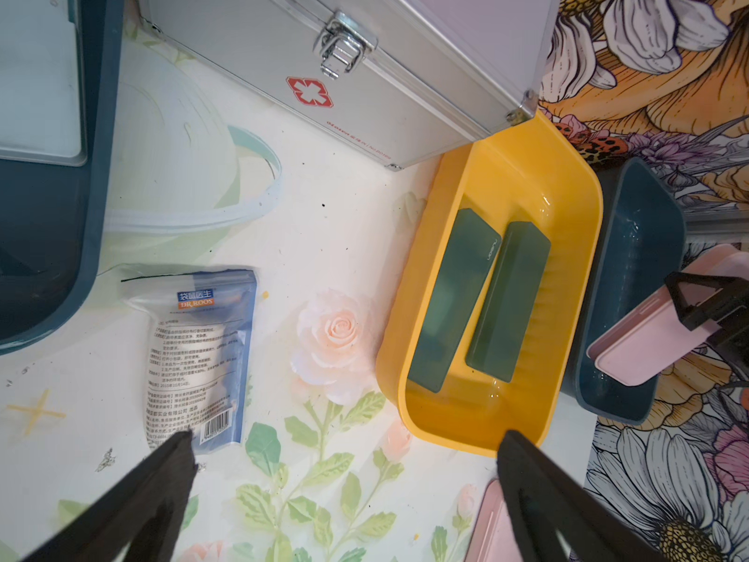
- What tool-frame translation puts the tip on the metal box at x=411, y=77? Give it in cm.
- 4 centimeters to the right, 10 centimeters up and 18 centimeters forward
